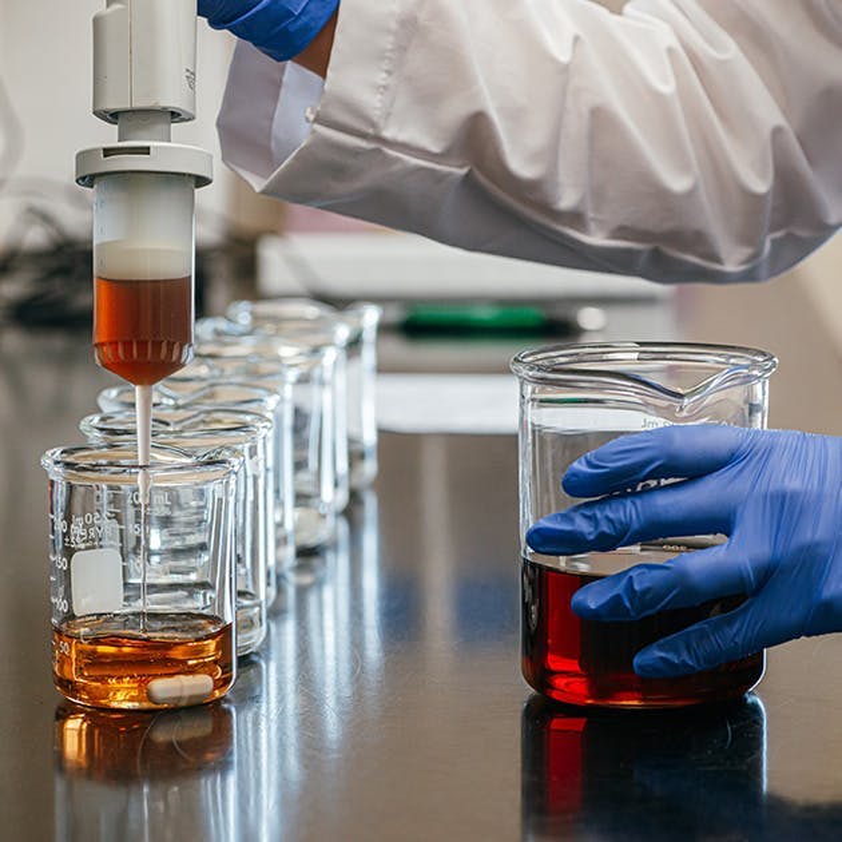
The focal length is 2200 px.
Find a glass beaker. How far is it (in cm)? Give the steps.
Pixel: (576, 428)
Edge pixels: (598, 703), (632, 342)
Span in the image = √((632 − 598)² + (703 − 342)²) = 363 px
Actual span ≈ 13.3 cm
Distance = focal length × actual span ÷ span in the image = 2200 × 13.3 ÷ 363 = 80.6 cm
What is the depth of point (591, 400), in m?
0.808
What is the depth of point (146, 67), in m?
0.786
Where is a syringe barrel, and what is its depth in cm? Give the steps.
Pixel: (142, 274)
Edge pixels: (142, 384), (145, 173)
Span in the image = √((145 − 142)² + (384 − 173)²) = 211 px
Actual span ≈ 7.6 cm
Distance = focal length × actual span ÷ span in the image = 2200 × 7.6 ÷ 211 = 79.2 cm
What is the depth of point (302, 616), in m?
0.937
